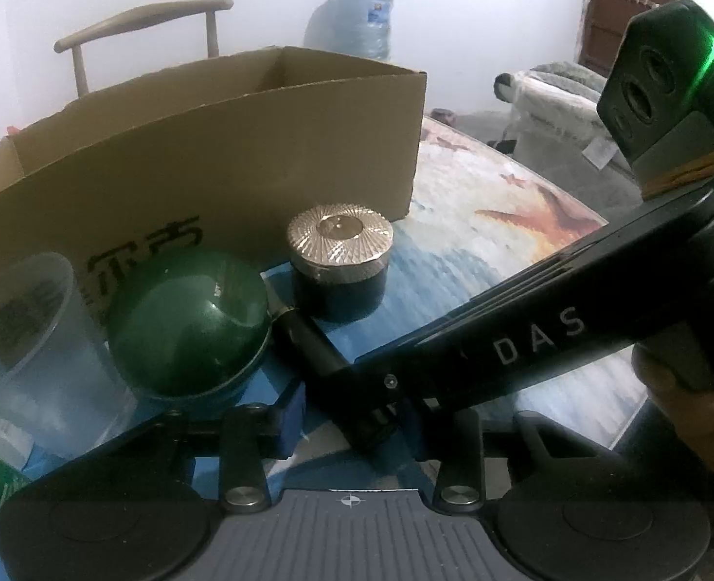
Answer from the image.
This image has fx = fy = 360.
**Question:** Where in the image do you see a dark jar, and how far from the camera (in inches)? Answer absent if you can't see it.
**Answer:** (339, 261), 7.2 inches

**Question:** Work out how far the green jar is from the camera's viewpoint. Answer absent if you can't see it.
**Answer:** 5.3 inches

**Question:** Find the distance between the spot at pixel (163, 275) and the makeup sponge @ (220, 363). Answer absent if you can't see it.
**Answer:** absent

